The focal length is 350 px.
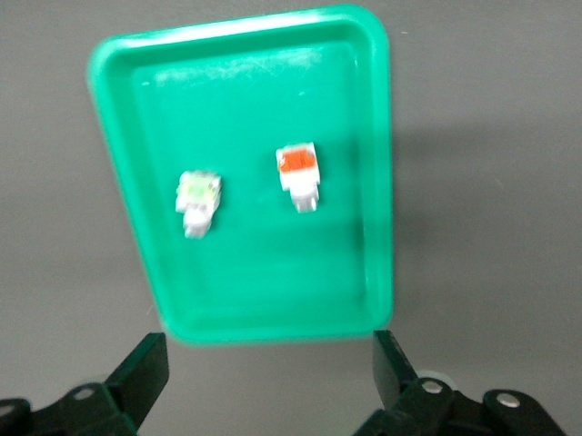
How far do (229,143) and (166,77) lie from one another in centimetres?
8.5

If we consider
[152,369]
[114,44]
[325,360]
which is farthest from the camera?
[325,360]

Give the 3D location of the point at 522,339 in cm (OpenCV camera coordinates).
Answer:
(28.0, 14.4, 42.7)

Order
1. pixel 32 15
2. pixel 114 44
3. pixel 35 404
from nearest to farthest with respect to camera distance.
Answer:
pixel 114 44 < pixel 32 15 < pixel 35 404

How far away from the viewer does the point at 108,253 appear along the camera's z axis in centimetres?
41.6

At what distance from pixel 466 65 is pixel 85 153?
0.389 m

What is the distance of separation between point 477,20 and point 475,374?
40.9cm

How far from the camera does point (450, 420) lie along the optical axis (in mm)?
96

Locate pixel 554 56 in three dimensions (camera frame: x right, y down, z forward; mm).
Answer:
(232, -147, 311)

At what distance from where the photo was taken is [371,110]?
1.035 ft

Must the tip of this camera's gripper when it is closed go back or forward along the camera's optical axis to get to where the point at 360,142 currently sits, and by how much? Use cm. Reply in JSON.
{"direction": "forward", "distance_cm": 18.4}

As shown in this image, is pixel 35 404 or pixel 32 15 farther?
pixel 35 404

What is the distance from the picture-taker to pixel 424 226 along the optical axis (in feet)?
1.245

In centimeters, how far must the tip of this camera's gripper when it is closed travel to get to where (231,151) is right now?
24.5

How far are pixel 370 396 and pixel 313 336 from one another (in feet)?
0.492

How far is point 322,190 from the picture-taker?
1.219 ft

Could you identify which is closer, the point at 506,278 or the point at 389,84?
the point at 389,84

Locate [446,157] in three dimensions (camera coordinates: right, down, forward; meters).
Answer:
(0.152, -0.064, 0.350)

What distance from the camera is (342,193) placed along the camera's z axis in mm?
371

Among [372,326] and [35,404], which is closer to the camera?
[372,326]

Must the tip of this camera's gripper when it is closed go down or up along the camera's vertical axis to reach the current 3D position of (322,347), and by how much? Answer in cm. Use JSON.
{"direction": "down", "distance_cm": 9.8}

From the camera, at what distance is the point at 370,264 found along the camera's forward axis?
38.6cm

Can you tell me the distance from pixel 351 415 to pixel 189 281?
297mm

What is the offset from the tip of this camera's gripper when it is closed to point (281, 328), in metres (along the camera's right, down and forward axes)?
(-0.004, 0.063, 0.249)

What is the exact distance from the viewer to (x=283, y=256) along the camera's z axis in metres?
0.403

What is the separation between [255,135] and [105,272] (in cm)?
25.1

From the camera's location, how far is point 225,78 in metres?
0.334
